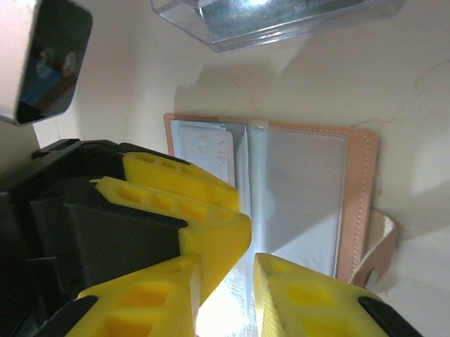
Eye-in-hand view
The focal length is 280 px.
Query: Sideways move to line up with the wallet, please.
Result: right 4.0 cm
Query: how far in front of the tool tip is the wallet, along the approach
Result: 6.0 cm
